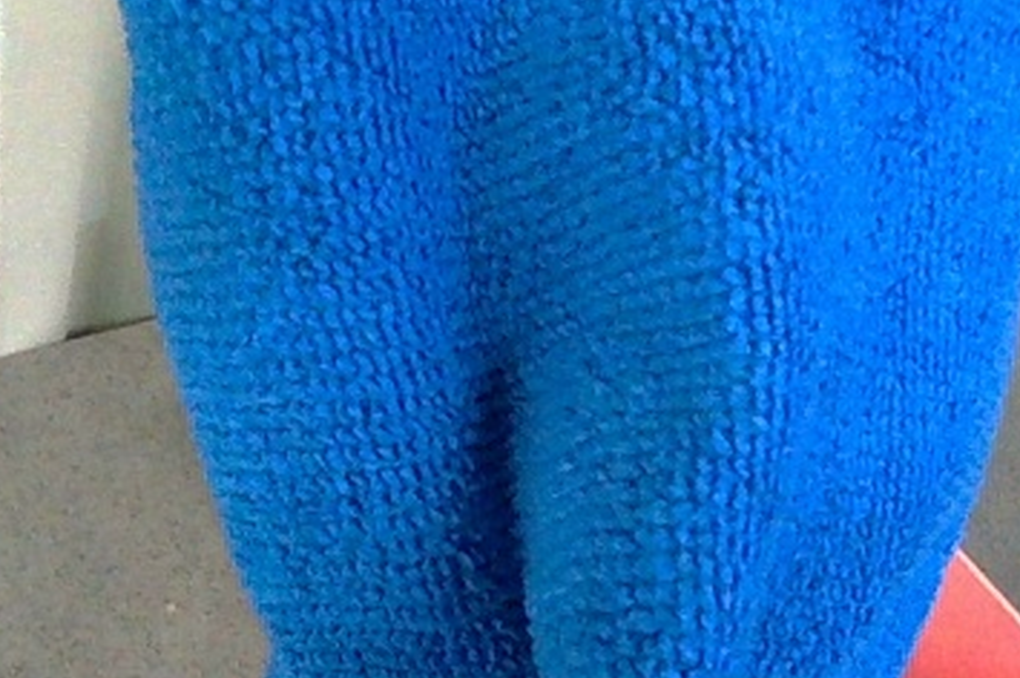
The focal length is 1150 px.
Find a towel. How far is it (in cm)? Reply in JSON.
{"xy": [587, 145], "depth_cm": 9.5}
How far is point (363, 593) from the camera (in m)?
0.10
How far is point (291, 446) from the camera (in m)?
0.10
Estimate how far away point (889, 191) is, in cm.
11.0
